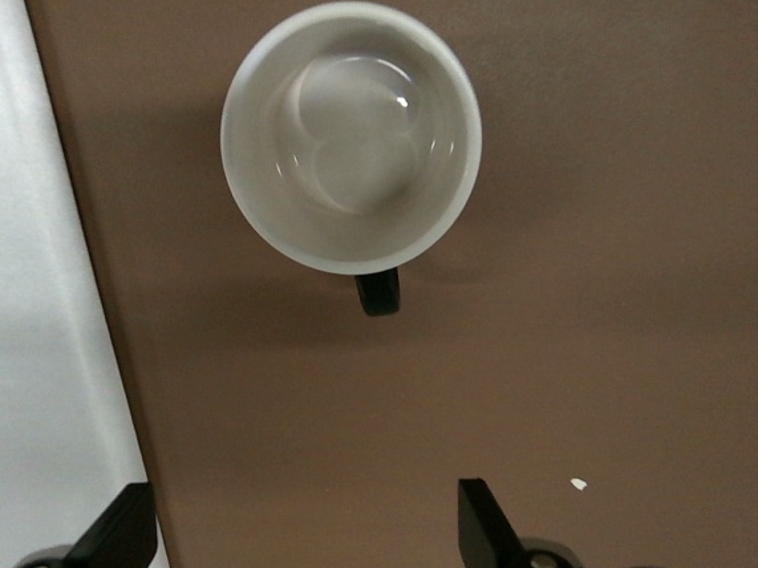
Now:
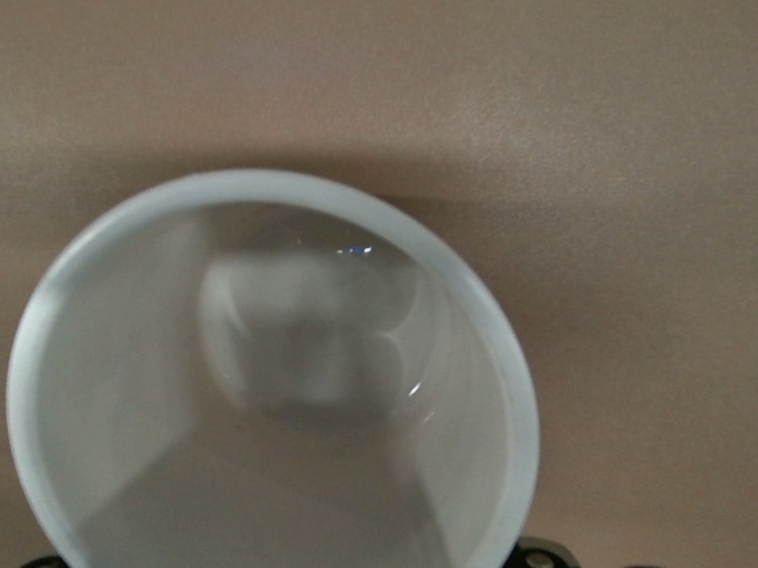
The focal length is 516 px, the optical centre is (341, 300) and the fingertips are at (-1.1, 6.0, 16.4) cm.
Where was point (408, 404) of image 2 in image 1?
[420, 175]
